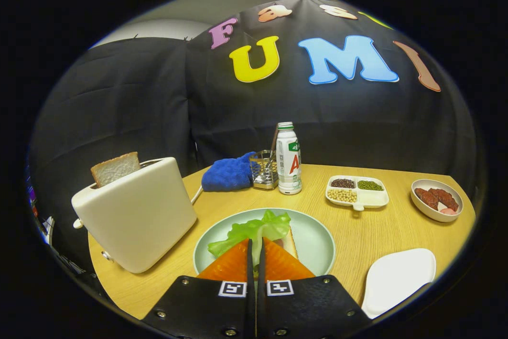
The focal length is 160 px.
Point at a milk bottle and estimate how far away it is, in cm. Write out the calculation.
Pixel: (289, 160)
Edges: (275, 159), (300, 157)
Apparent span = √((300 - 275)² + (159 - 157)²) = 25 px
Actual span ≈ 6.0 cm
Depth = focal length · actual span / apparent span = 160 · 6.0 / 25 = 38.4 cm
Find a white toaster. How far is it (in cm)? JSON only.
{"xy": [138, 220], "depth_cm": 16.9}
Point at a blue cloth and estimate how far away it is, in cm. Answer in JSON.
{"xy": [228, 174], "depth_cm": 44.5}
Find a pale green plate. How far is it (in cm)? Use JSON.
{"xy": [317, 239], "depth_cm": 20.8}
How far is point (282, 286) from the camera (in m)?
0.063
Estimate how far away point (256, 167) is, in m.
0.441
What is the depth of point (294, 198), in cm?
37.3
